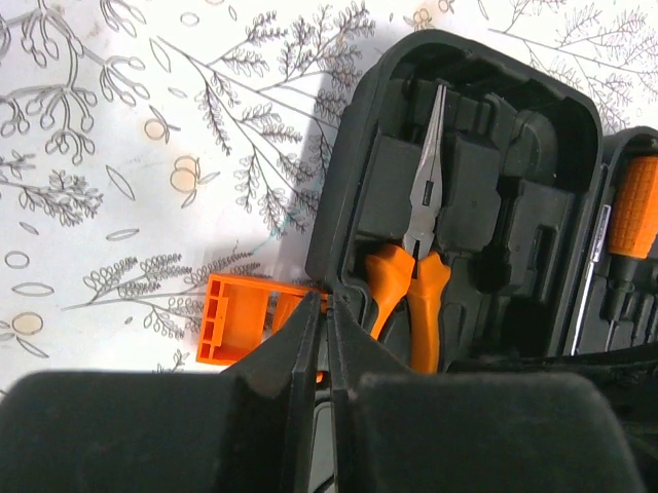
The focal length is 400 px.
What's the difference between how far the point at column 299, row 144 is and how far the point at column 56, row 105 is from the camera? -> about 3.9cm
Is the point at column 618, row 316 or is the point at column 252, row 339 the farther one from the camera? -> the point at column 618, row 316
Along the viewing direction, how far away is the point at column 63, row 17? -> about 12.7cm
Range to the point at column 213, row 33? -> about 14.7cm
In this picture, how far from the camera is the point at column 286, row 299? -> about 17.0cm
